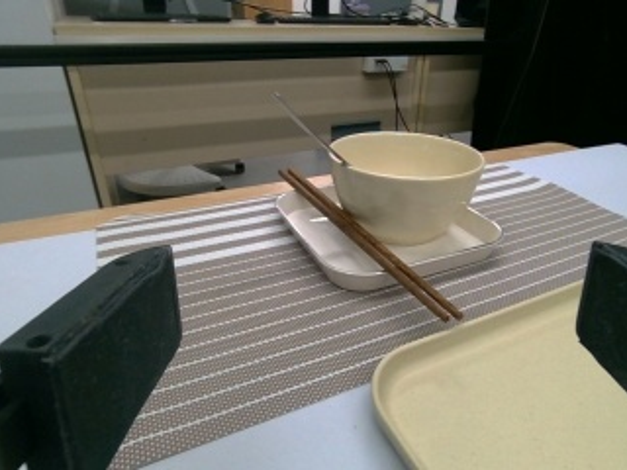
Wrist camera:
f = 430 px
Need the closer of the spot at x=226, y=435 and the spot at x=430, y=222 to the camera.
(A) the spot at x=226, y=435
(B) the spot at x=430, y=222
(A) the spot at x=226, y=435
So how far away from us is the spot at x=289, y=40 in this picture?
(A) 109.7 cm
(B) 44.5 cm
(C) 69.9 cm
(A) 109.7 cm
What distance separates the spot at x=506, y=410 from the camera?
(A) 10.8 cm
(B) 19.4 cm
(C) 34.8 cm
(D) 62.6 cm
(B) 19.4 cm
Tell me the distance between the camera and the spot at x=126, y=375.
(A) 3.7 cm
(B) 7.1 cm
(B) 7.1 cm
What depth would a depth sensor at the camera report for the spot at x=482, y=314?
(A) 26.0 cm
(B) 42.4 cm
(A) 26.0 cm
